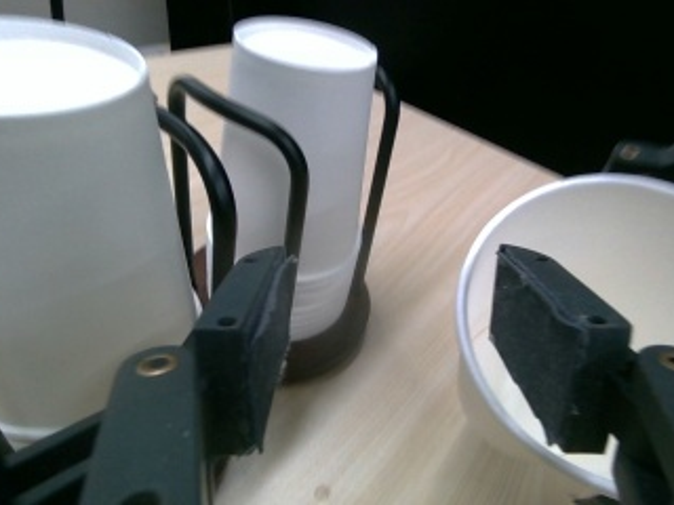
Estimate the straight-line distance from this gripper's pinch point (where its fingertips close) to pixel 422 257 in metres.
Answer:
0.210

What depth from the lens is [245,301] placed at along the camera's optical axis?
80 millimetres

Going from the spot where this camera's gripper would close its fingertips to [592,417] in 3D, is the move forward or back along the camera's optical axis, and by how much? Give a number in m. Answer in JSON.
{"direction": "back", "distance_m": 0.043}

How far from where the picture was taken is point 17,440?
0.126 meters

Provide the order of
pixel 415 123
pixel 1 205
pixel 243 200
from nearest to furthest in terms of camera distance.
pixel 1 205
pixel 243 200
pixel 415 123

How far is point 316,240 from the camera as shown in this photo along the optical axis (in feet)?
0.641

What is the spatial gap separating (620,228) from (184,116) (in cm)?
15.7

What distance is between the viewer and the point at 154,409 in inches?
2.41

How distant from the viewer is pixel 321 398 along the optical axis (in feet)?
0.727

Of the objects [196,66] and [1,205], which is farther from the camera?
[196,66]

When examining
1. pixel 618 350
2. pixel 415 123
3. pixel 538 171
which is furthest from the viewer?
pixel 415 123

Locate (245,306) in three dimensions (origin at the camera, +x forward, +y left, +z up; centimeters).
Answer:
(7.9, 1.6, -0.9)

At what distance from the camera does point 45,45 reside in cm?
11.1

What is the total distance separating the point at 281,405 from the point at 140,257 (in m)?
0.124

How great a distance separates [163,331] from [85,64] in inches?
2.88

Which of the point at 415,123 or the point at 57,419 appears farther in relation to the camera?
the point at 415,123

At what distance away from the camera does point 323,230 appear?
194 millimetres

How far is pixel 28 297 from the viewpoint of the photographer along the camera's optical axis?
10.2 centimetres

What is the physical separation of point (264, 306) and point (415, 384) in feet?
0.570

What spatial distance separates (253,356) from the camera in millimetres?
76

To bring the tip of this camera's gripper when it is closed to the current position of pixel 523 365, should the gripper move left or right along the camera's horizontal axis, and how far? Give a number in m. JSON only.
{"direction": "right", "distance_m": 0.023}

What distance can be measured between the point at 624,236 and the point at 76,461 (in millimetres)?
139

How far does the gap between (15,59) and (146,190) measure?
3.9 cm

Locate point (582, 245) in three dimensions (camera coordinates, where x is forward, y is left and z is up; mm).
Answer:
(133, -73, 2)

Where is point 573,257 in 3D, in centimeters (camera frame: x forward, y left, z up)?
(13.6, -7.2, -0.2)

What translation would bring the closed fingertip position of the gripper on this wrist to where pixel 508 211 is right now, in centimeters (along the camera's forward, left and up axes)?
(1.3, -3.6, 1.9)

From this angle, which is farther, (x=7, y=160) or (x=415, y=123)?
(x=415, y=123)
